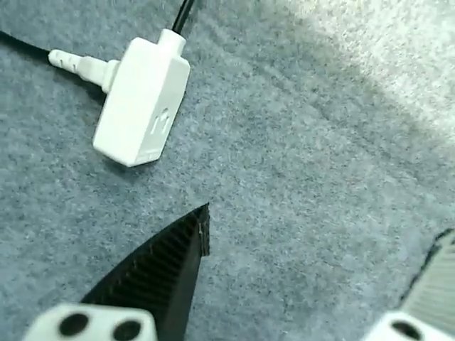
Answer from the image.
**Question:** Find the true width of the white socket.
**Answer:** 1.2 in

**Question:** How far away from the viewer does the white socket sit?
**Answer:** 4.8 in

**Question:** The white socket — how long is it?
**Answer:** 2.2 in

